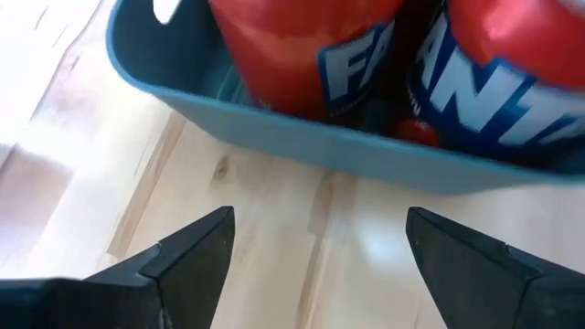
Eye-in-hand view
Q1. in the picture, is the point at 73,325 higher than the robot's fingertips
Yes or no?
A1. No.

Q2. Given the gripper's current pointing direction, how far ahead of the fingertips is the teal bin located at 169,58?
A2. Estimated 0.064 meters.

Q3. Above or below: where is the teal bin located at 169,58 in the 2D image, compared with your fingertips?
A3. In the 2D image, the teal bin located at 169,58 is above the fingertips.

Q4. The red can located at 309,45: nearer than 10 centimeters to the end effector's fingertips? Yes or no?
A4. Yes.

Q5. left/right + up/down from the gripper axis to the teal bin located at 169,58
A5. Shift 0.075 meters left and 0.057 meters up.

